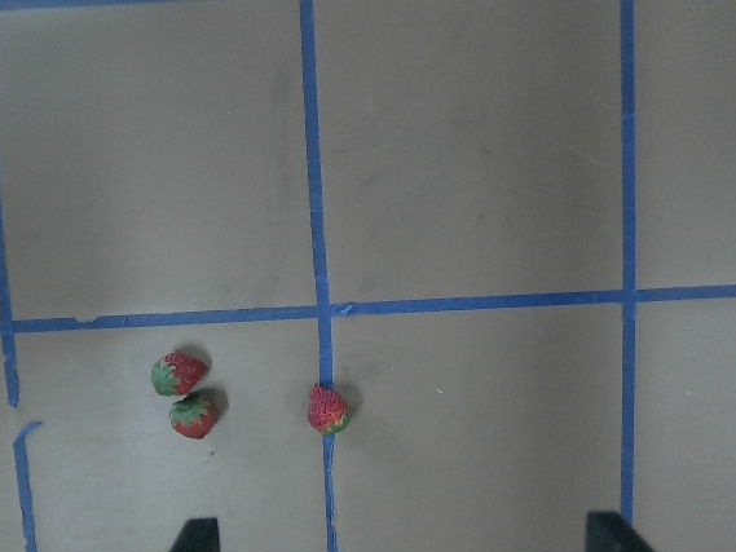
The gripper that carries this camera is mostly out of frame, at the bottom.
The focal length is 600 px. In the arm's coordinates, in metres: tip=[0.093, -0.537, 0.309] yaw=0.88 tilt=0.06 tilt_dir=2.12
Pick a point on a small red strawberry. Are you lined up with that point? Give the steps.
Small red strawberry: at (327, 406)
Spot straight below the gripper: (366, 366)
Offset right in the image ~ -0.030 m
Offset up in the image ~ -0.026 m
Image right, in the arm's axes = (cos(yaw), sin(yaw)) = (cos(0.88), sin(0.88)) = (0.637, 0.771)
Image up, in the arm's axes = (-sin(yaw), cos(yaw)) = (-0.771, 0.637)
Move = offset right * image right + offset up * image up = -0.030 * (0.637, 0.771) + (-0.026) * (-0.771, 0.637) = (0.001, -0.040) m
Target = tip + move = (0.093, -0.537) + (0.001, -0.040) = (0.094, -0.577) m
Distance to move = sqrt(0.001**2 + (-0.040)**2) = 0.040 m
Lined up (within 0.02 m)? 0.040 >= 0.02, so no
